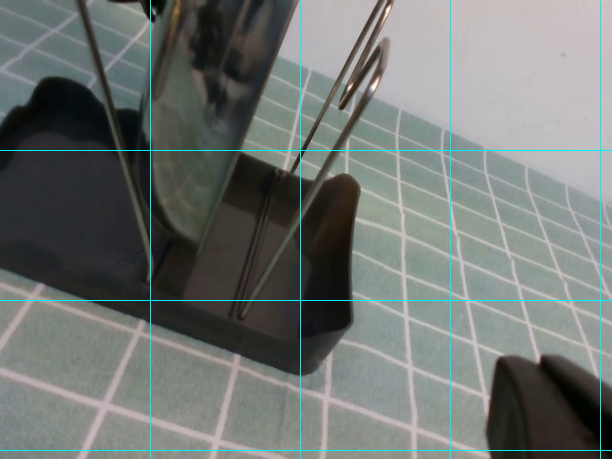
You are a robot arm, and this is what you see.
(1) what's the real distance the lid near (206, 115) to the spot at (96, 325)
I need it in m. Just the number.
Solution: 0.130
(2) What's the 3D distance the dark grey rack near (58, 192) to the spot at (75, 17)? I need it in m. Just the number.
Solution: 0.208
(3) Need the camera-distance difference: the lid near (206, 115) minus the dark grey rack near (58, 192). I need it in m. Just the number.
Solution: -0.131
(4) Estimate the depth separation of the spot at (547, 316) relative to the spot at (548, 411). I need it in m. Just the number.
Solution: 0.345
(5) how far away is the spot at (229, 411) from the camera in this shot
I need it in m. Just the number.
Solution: 0.268
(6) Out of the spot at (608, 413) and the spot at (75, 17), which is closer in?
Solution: spot at (608, 413)
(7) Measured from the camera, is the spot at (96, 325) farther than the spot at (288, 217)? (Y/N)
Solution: N
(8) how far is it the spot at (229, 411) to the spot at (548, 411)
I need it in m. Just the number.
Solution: 0.197
